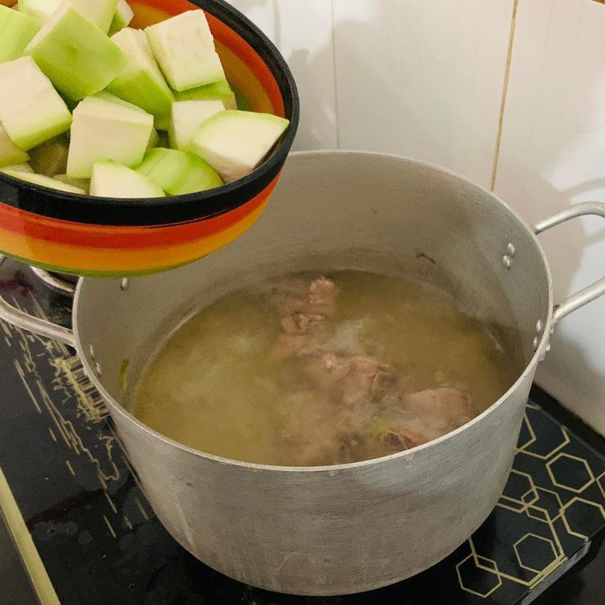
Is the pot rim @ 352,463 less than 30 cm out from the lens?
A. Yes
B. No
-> B.
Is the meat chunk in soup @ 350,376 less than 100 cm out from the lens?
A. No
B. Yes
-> B.
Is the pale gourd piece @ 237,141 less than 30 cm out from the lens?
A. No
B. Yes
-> A.
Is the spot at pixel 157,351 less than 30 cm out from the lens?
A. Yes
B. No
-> B.
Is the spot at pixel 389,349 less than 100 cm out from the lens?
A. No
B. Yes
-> B.
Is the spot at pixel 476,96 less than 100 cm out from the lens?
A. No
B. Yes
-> B.
